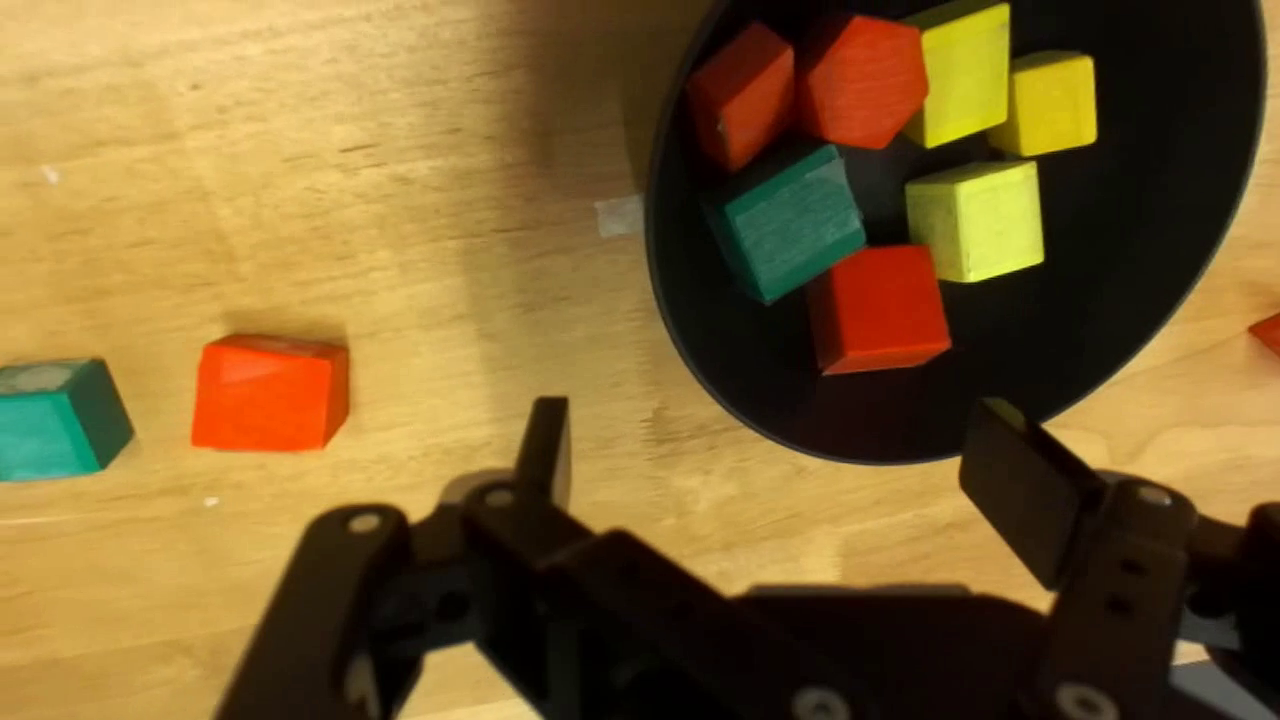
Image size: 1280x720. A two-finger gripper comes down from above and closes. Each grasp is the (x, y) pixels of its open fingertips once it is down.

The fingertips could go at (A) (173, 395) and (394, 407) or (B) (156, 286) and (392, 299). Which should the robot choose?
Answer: A

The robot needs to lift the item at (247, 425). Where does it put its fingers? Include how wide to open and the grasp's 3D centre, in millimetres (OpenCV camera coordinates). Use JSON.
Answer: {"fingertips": [[175, 307], [382, 437]], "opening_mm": 80, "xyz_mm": [-126, 4, 258]}

